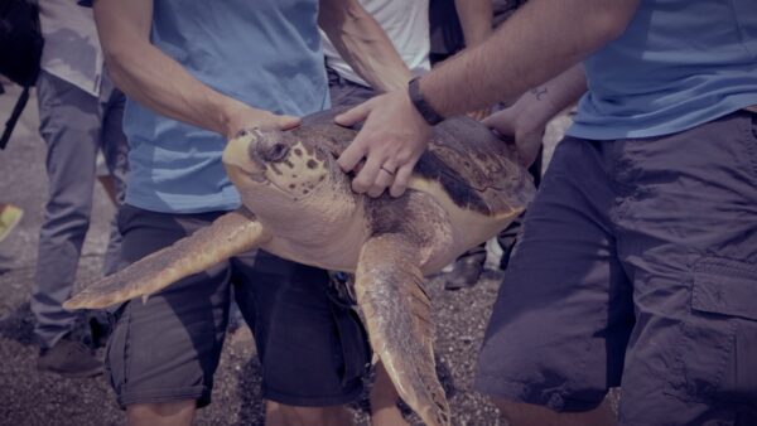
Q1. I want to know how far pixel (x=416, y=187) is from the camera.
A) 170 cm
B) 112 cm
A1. A)

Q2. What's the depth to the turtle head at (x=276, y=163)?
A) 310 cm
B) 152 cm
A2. B)

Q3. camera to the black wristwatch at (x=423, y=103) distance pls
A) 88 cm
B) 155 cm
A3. B)

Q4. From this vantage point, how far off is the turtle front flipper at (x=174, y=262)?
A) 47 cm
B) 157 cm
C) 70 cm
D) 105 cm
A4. B)

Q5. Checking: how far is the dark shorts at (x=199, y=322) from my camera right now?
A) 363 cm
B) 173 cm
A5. B)

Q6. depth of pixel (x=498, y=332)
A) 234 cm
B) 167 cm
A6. B)

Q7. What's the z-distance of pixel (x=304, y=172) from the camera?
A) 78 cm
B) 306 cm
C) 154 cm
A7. C)

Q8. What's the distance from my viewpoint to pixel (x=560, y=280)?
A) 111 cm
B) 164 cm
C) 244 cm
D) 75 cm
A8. B)

